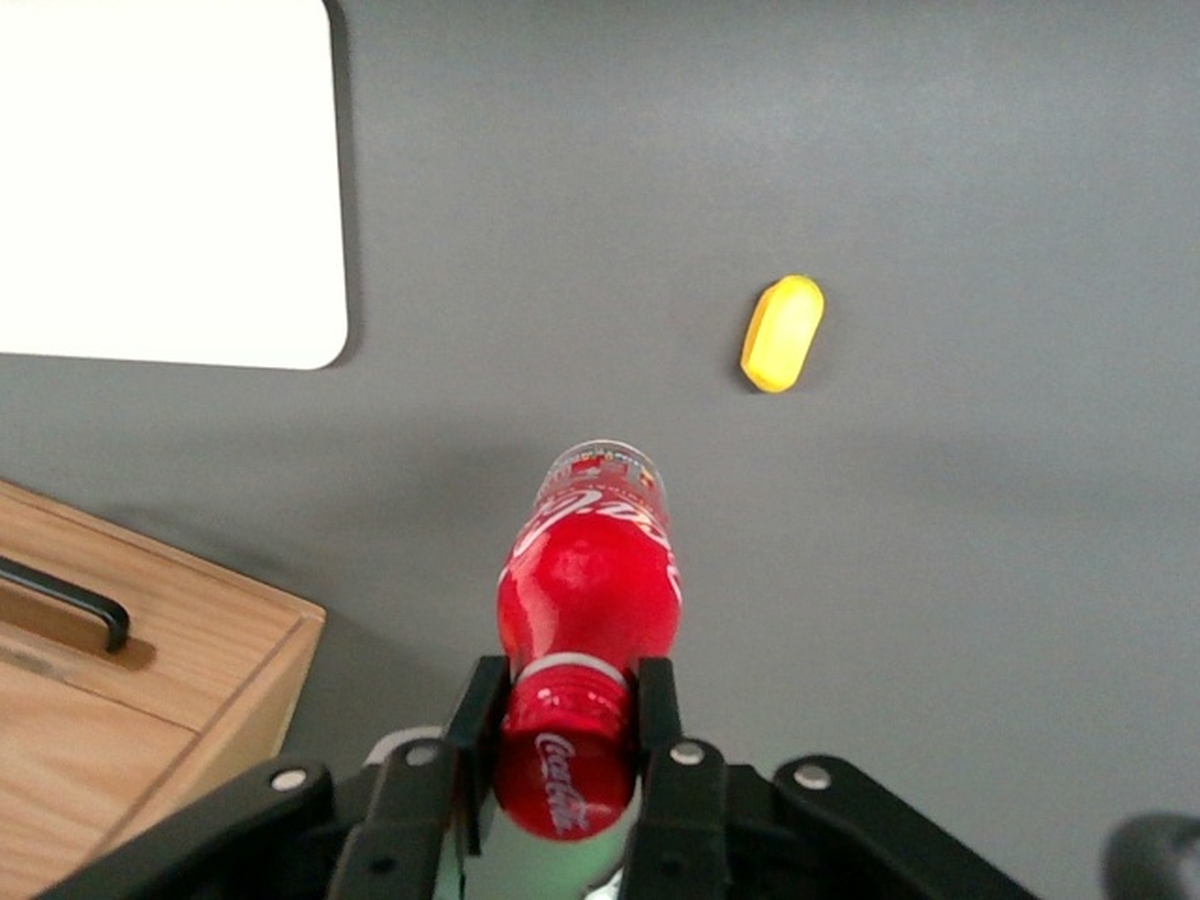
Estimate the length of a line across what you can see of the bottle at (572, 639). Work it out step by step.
Real size: about 4.0 cm
Opposite edges: (502, 638), (673, 642)
Size in the image = sqrt((673 - 502)^2 + (642 - 638)^2) = 171 px
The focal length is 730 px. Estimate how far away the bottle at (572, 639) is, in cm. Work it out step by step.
Distance from the camera = focal length * real size / size in the image = 730 * 4.0 / 171 = 17.1 cm
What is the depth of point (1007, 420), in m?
0.554
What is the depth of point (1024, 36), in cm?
47.3
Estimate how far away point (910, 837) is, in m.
0.088
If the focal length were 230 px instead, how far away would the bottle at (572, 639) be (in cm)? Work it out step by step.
Distance from the camera = focal length * real size / size in the image = 230 * 4.0 / 171 = 5.4 cm
